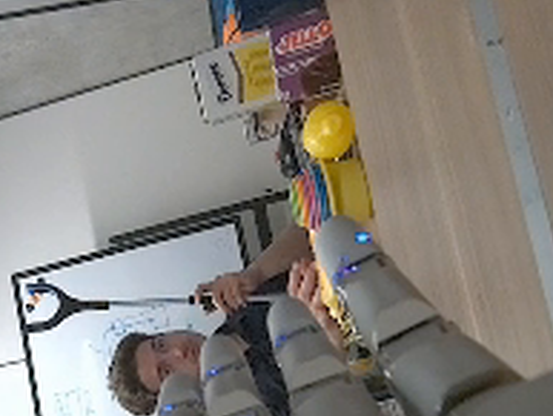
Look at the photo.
- Depth-wise, the surface at column 73, row 101 or the surface at column 534, row 159: which comes first?
- the surface at column 534, row 159
- Depth-wise, the surface at column 517, row 64 or the surface at column 184, row 81: which comes first?
- the surface at column 517, row 64
- Depth-wise, the surface at column 75, row 354 or the surface at column 316, row 170: which comes first?
- the surface at column 316, row 170
- I need the actual distance from the surface at column 75, row 354 to the surface at column 73, row 101, not the on-screen one. Measure in inches.
- 39 inches
